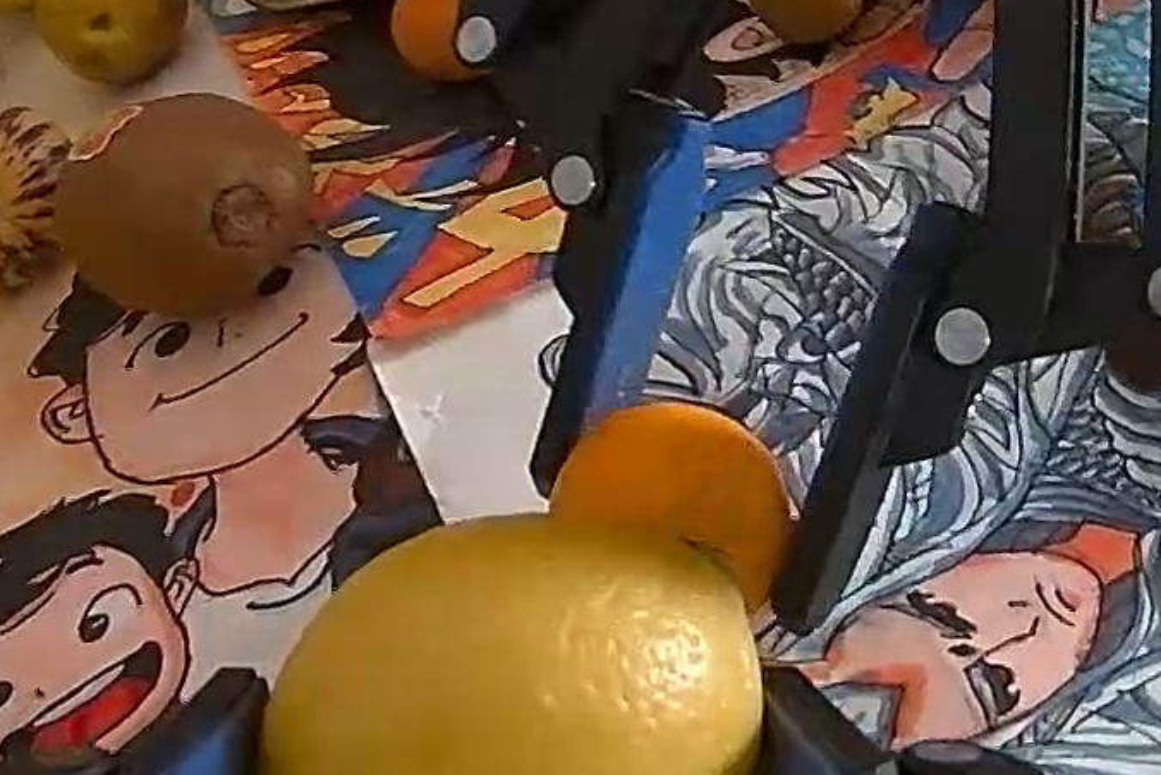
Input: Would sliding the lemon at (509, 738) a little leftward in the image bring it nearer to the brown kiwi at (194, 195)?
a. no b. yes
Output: b
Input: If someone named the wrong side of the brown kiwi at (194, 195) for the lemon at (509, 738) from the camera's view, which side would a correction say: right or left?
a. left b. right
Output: b
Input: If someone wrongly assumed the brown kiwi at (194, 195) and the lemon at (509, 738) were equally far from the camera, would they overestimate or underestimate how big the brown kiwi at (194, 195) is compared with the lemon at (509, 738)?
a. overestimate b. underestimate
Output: b
